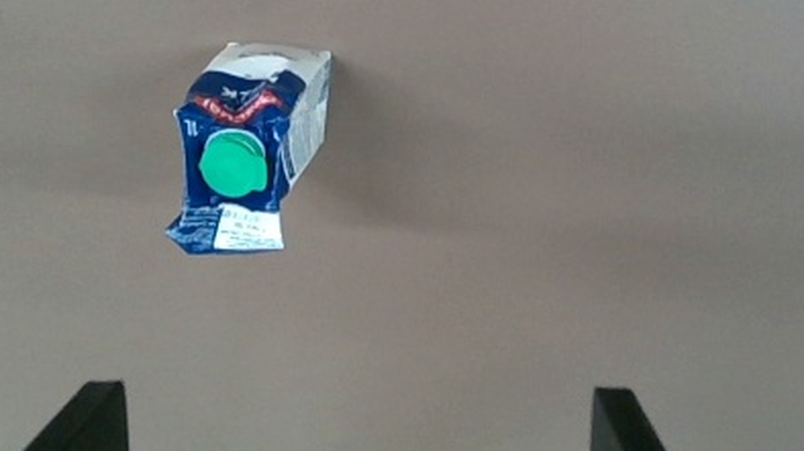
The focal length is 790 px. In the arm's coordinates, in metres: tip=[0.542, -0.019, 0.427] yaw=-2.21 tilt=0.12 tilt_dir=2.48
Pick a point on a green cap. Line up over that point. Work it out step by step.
Green cap: pixel (235, 168)
Where the gripper would land: (399, 64)
Gap right in the picture ≈ -0.079 m
Gap up in the picture ≈ -0.019 m
Picture right, in the arm's axes = (cos(yaw), sin(yaw)) = (cos(-2.21), sin(-2.21)) = (-0.597, -0.803)
Picture up, in the arm's axes = (-sin(yaw), cos(yaw)) = (0.803, -0.597)
Move = gap right × picture right + gap up × picture up = -0.079 × (-0.597, -0.803) + (-0.019) × (0.803, -0.597) = (0.032, 0.075) m
Target = tip + move = (0.542, -0.019) + (0.032, 0.075) = (0.574, 0.056) m
Distance to move = √(0.032² + 0.075²) = 0.082 m
Lined up already (within 0.02 m)? 0.082 ≥ 0.02, so no
